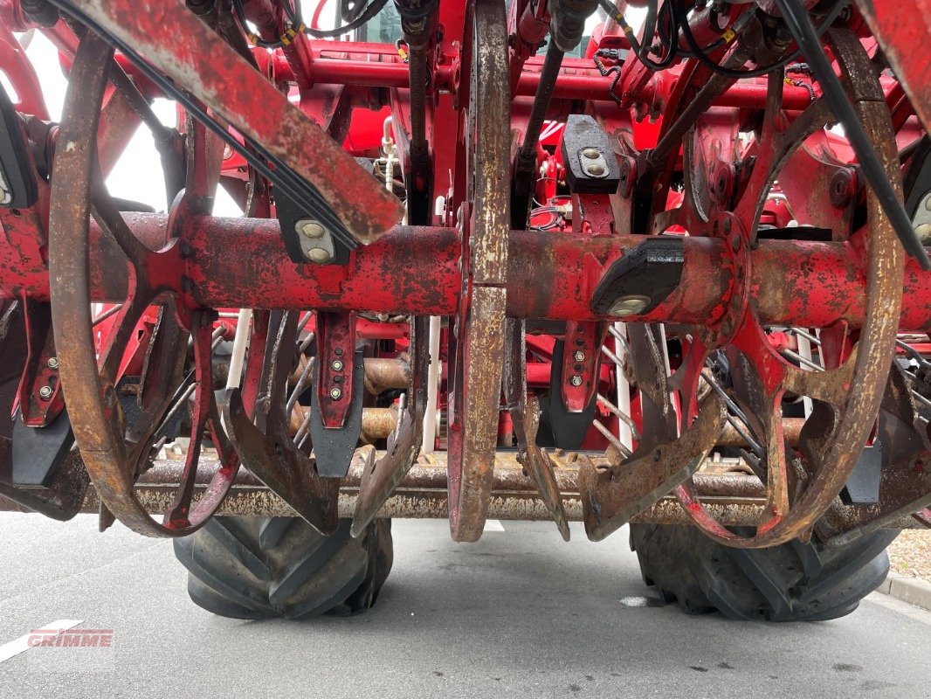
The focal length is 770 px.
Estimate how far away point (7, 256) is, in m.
0.951
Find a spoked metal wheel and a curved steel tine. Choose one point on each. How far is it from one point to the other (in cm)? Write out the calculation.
Spoked metal wheel: at (751, 339), depth ≈ 97.4 cm
Curved steel tine: at (398, 437), depth ≈ 119.0 cm
Gap across the image ≈ 48.7 cm
Depth gap = 119.0 − 97.4 = 21.6 cm
Distance = √(gap across the image² + depth gap²) = √(48.7² + 21.6²) = 53.3 cm
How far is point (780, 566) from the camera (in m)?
1.554
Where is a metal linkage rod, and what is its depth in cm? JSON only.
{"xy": [534, 137], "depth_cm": 112.9}
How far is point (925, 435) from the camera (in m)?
1.114
